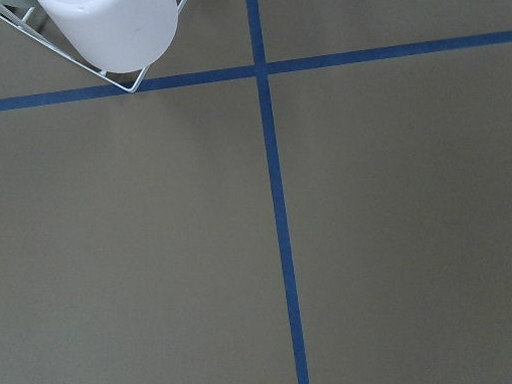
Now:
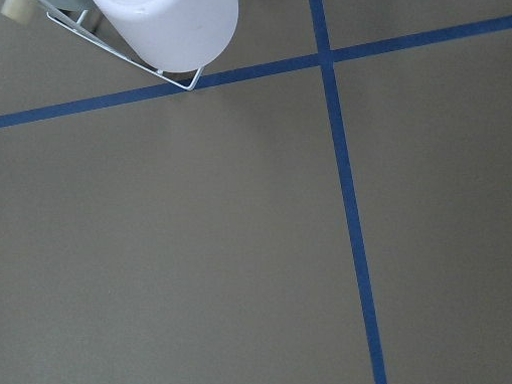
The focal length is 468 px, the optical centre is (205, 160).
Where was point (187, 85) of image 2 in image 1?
[129, 88]
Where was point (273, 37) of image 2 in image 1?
[213, 47]
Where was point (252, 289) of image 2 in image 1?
[185, 287]
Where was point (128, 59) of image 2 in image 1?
[71, 59]
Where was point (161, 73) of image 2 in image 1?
[104, 74]
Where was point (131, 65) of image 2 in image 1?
[74, 65]
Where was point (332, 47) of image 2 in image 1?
[267, 60]
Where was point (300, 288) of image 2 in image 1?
[230, 286]
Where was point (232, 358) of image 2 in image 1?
[162, 355]
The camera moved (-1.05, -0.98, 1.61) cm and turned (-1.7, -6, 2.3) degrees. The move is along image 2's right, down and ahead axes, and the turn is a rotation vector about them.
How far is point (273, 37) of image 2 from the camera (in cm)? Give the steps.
Same point in image 1: (213, 47)
Lens distortion: small
Without the rotation = (213, 47) rotated by (1.7, 6, -2.3) degrees = (258, 30)
Shift in x = 258 - 273 = -15 px
Pixels from centre = 258 - 205 = 53 px
Depth = (focal length × move right - pixels from centre × move ahead) / shift = (468 × (-1.05) - 53 × 1.61) / (-15) = (-491.4 - 85.33) / (-15) = -576.73 / (-15) = 38.4 cm
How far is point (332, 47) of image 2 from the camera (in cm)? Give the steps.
Same point in image 1: (267, 60)
Lens distortion: small
Without the rotation = (267, 60) rotated by (1.7, 6, -2.3) degrees = (314, 40)
Shift in x = 314 - 332 = -18 px
Pixels from centre = 314 - 205 = 109 px
Depth = (focal length × move right - pixels from centre × move ahead) / shift = (468 × (-1.05) - 109 × 1.61) / (-18) = (-491.4 - 175.49) / (-18) = -666.89 / (-18) = 37.0 cm
